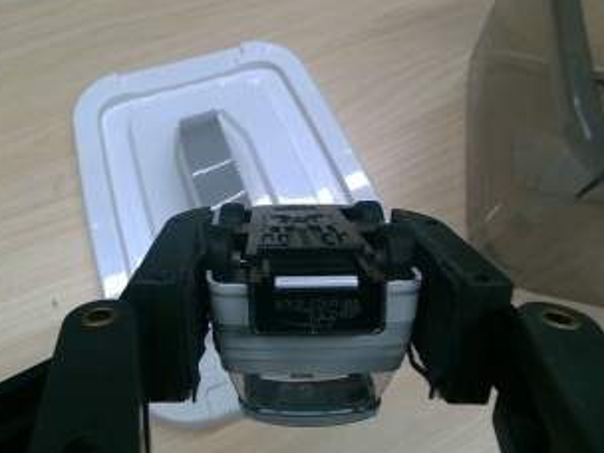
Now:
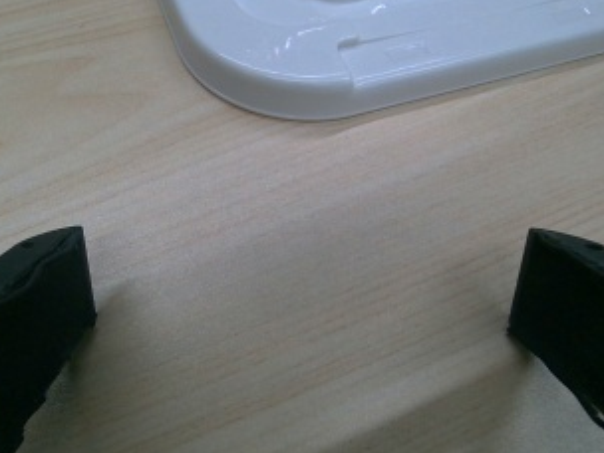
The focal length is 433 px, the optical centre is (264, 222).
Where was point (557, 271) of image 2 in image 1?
on the gripper
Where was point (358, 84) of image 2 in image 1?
[217, 413]
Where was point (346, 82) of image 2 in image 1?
[210, 414]
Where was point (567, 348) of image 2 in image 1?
on the gripper
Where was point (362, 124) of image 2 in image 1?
[223, 426]
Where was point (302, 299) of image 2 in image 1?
out of view
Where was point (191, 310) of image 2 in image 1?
out of view
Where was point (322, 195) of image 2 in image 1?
out of view
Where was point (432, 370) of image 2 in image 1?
out of view
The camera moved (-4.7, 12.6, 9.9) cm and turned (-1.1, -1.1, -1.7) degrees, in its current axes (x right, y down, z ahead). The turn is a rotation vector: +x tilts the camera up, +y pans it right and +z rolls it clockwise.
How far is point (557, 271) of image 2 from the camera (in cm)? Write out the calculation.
Same point in image 1: it moves with the camera, so can't triangulate
Depth by eye ≈ 7.5 cm
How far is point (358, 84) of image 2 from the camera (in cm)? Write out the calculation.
Same point in image 1: (217, 413)
Lens distortion: small
With the camera's turn undone = (217, 413) rotated by (1.1, 1.1, 1.7) degrees = (220, 401)
Parallax in y = 401 − 84 = 317 px
Pixels from centre = 401 − 222 = 179 px
Depth = (focal length × move down − pixels from centre × move ahead) / parallax = (433 × 12.6 − 179 × 9.9) / 317 = (5455.8 − 1772.1) / 317 = 3683.7 / 317 = 11.6 cm
